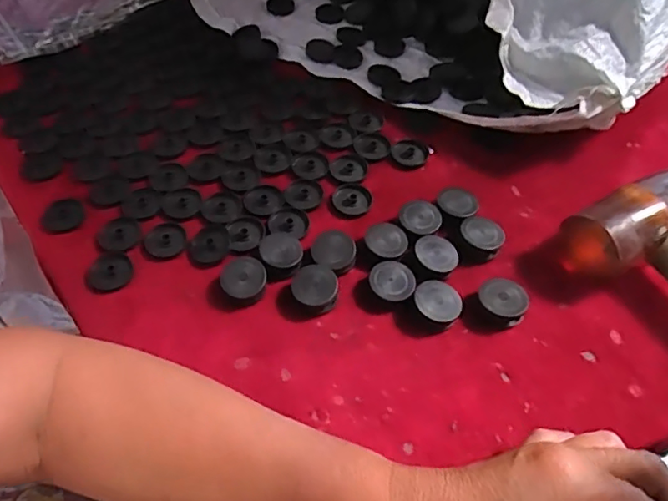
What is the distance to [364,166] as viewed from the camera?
0.47 m

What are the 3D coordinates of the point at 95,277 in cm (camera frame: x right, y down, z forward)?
(-18.2, 2.0, 38.9)

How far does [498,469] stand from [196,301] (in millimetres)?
229

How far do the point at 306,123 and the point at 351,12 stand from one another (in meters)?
0.19

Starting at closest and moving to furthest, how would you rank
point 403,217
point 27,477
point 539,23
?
point 27,477
point 403,217
point 539,23

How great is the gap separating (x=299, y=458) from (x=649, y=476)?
164 mm

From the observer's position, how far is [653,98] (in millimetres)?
513

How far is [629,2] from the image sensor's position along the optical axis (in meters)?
0.44

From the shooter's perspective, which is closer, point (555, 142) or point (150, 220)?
point (150, 220)

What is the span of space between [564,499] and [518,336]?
15.3 centimetres

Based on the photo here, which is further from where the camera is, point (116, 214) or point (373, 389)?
point (116, 214)

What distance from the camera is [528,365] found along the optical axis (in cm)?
37.3

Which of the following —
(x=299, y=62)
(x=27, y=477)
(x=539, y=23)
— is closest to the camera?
(x=27, y=477)

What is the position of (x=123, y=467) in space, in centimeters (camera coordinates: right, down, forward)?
(-10.7, 10.9, 26.7)

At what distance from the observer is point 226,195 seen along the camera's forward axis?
0.44 m

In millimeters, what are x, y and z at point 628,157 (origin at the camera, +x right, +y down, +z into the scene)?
(258, -84, 481)

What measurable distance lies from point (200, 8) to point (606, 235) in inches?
18.48

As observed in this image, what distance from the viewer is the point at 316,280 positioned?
385 mm

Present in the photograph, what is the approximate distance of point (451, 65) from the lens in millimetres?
528

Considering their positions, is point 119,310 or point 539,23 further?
point 539,23

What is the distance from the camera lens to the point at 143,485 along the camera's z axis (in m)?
0.27

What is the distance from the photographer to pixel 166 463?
0.26 meters

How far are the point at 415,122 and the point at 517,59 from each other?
0.332ft
